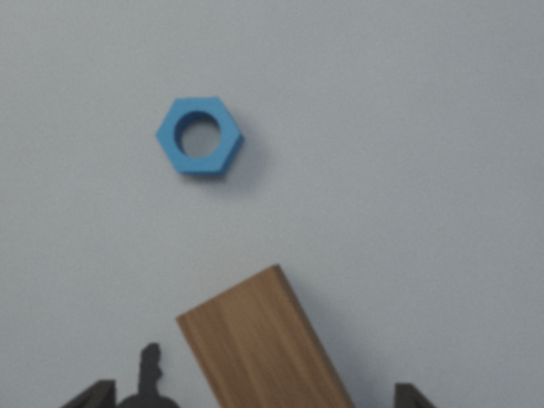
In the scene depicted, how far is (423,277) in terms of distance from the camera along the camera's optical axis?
0.812ft

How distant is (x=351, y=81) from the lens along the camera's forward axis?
254mm

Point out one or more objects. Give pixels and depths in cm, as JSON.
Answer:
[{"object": "nut", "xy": [178, 126], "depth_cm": 25.0}, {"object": "block", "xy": [274, 381], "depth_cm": 22.2}]

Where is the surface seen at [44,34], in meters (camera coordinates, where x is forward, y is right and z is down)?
(0.266, -0.084, -0.063)

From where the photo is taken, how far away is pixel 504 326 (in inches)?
9.59

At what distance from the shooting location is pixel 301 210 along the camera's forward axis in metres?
0.253

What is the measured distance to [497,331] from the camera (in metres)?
0.244

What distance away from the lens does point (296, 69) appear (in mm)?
256

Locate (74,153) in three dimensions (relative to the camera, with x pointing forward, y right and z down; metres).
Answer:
(0.262, -0.072, -0.018)

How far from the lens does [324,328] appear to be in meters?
0.250

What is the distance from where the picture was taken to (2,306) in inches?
10.29
